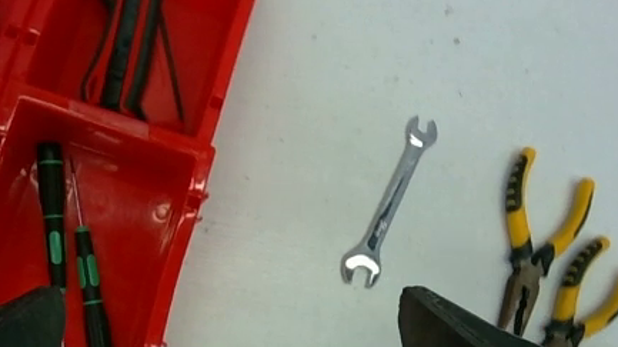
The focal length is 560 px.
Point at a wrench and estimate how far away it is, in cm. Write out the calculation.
Pixel: (364, 256)
Opposite edges: (360, 267), (419, 128)
Size in pixels = sqrt((419 - 360)**2 + (267 - 128)**2) = 151 px
Real size ~ 12.3 cm
Depth = focal length * real size / size in pixels = 560 * 12.3 / 151 = 45.6 cm
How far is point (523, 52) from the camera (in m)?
0.483
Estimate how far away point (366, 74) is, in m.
0.443
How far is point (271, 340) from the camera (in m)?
0.396
